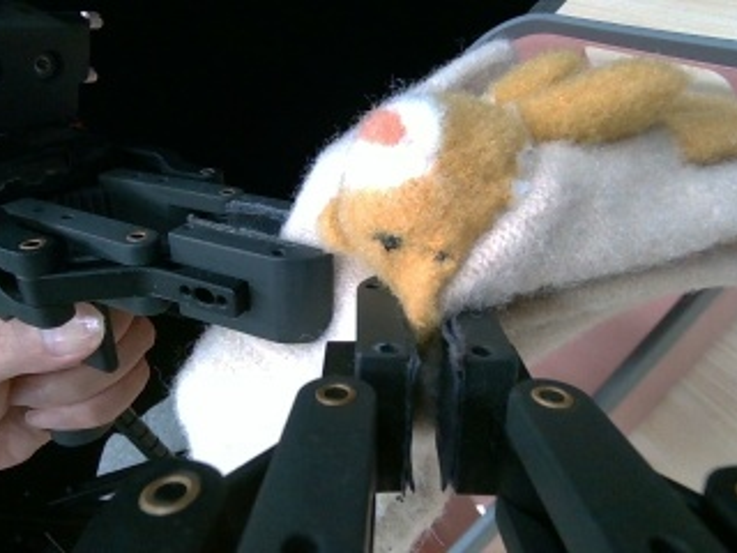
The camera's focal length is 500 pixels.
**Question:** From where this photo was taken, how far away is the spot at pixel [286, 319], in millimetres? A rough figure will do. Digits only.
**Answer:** 123

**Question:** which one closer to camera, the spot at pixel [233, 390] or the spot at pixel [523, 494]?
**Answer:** spot at pixel [523, 494]

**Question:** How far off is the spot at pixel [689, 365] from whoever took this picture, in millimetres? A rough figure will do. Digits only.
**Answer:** 240

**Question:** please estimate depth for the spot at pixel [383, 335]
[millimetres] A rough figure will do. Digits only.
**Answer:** 79

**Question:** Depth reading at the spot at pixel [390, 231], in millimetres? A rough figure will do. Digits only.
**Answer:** 94

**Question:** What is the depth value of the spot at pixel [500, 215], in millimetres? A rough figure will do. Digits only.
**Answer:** 90

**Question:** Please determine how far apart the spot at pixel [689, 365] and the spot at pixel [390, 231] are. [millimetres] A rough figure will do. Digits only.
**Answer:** 215

